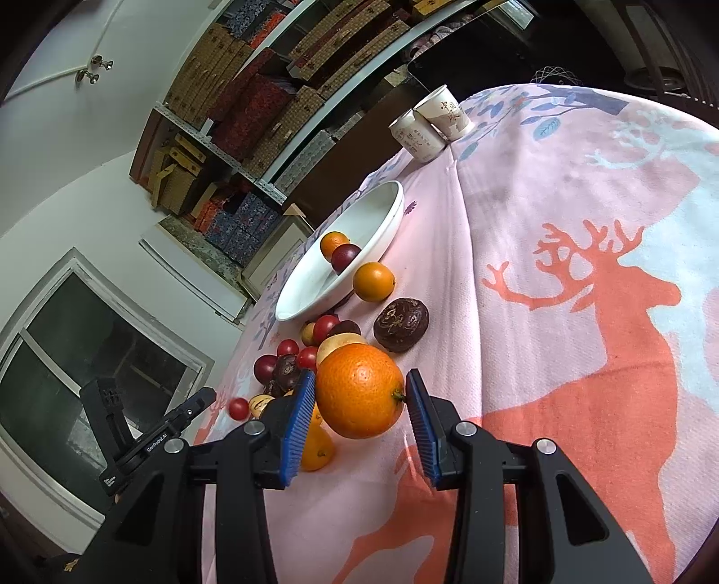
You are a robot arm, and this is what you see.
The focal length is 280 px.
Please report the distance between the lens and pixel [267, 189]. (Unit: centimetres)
Around 131.4 centimetres.
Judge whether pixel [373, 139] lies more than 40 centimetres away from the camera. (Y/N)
Y
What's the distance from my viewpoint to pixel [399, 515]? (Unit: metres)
Pixel [399, 515] sits about 0.105 metres away.
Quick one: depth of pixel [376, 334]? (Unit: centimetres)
The camera is 19.9 centimetres from pixel [376, 334].
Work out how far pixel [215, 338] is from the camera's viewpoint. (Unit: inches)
Pixel [215, 338] sits about 56.7 inches away.
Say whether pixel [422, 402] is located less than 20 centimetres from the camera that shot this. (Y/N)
Y
